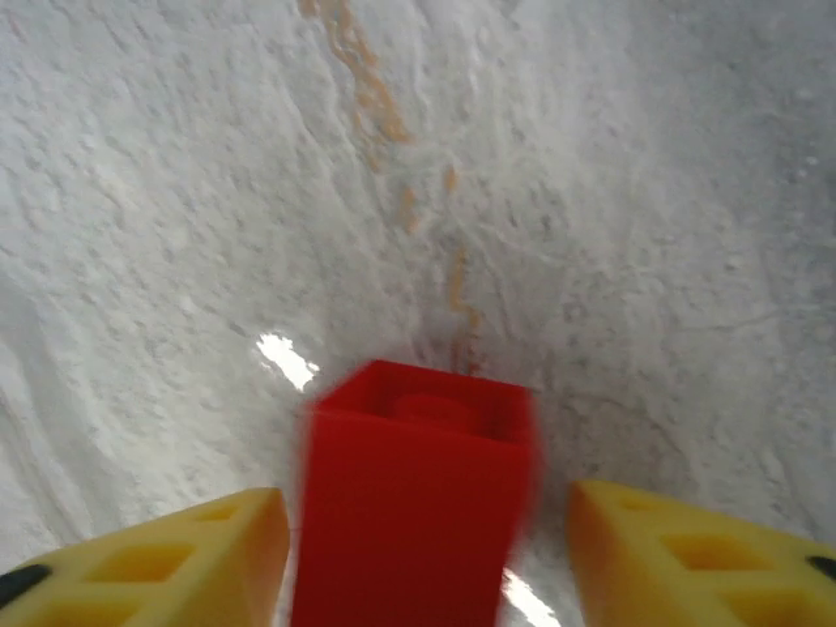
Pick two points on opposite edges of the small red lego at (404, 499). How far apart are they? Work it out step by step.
Real size ~ 3.0 cm
Edge pixels: (305, 490), (527, 511)
Size in pixels = sqrt((527 - 305)**2 + (511 - 490)**2) = 223 px
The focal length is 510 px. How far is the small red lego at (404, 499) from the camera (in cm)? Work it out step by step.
Depth = focal length * real size / size in pixels = 510 * 3.0 / 223 = 6.9 cm
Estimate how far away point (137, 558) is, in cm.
7.0
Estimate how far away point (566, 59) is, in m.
0.088
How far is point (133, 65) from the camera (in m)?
0.102
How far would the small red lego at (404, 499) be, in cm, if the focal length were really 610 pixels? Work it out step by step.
Depth = focal length * real size / size in pixels = 610 * 3.0 / 223 = 8.2 cm
